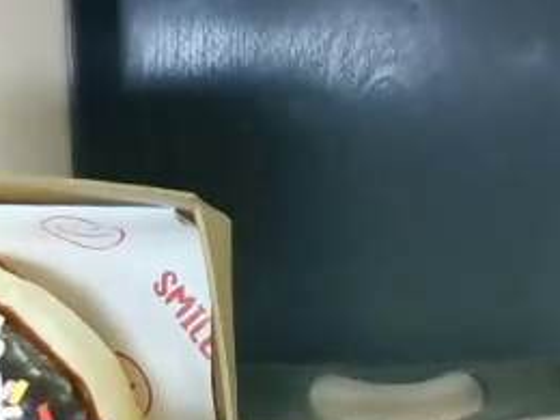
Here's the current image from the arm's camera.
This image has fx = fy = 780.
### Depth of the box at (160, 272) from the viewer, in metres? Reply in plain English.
Roughly 0.142 metres.

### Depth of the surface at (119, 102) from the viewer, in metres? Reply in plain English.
Roughly 0.332 metres.

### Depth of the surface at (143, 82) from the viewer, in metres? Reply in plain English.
Roughly 0.332 metres.

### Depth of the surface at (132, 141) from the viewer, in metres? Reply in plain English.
Roughly 0.337 metres.

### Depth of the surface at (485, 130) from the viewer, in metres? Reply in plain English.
Roughly 0.344 metres.

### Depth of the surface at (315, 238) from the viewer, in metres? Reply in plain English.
Roughly 0.351 metres.

